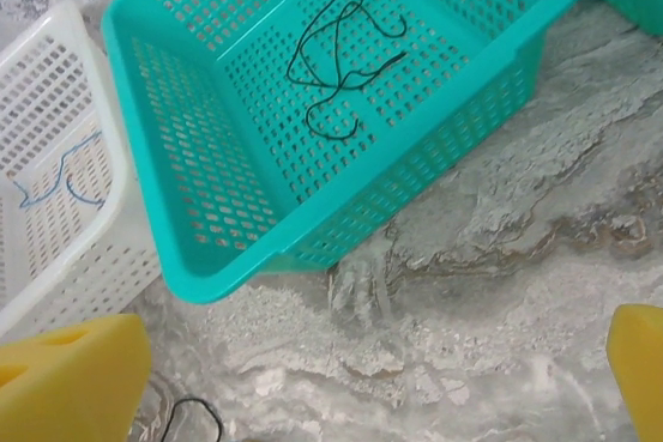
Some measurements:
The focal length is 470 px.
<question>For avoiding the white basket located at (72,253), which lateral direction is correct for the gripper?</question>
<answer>Right.</answer>
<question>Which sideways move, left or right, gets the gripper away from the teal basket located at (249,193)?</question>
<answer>Right.</answer>
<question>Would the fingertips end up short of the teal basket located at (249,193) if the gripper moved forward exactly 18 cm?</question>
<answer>Yes.</answer>
